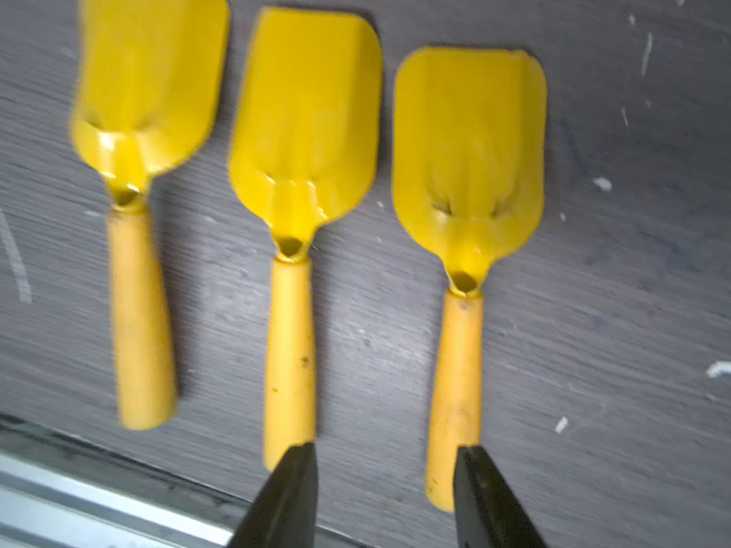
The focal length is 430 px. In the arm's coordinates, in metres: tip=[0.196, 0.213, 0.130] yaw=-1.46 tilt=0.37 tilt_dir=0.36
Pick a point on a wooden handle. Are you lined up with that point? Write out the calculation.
Wooden handle: at (456, 384)
Spot straight below the gripper: (424, 303)
Gap right in the image ~ 0.015 m
Gap up in the image ~ -0.025 m
Image right, in the arm's axes = (cos(yaw), sin(yaw)) = (cos(-1.46), sin(-1.46)) = (0.111, -0.994)
Image up, in the arm's axes = (-sin(yaw), cos(yaw)) = (0.994, 0.111)
Move = gap right * image right + gap up * image up = 0.015 * (0.111, -0.994) + (-0.025) * (0.994, 0.111) = (-0.023, -0.018) m
Goal = tip + move = (0.196, 0.213) + (-0.023, -0.018) = (0.173, 0.195) m
Length of the move = sqrt((-0.023)**2 + (-0.018)**2) = 0.029 m
Lined up (within 0.02 m)? 0.029 >= 0.02, so no
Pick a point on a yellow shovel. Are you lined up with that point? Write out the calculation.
Yellow shovel: at (153, 18)
Spot straight below the gripper: (424, 303)
Gap right in the image ~ -0.118 m
Gap up in the image ~ 0.122 m
Image right, in the arm's axes = (cos(yaw), sin(yaw)) = (cos(-1.46), sin(-1.46)) = (0.111, -0.994)
Image up, in the arm's axes = (-sin(yaw), cos(yaw)) = (0.994, 0.111)
Move = gap right * image right + gap up * image up = -0.118 * (0.111, -0.994) + 0.122 * (0.994, 0.111) = (0.108, 0.131) m
Goal = tip + move = (0.196, 0.213) + (0.108, 0.131) = (0.304, 0.344) m
Length of the move = sqrt(0.108**2 + 0.131**2) = 0.170 m
Lined up (within 0.02 m)? 0.170 >= 0.02, so no
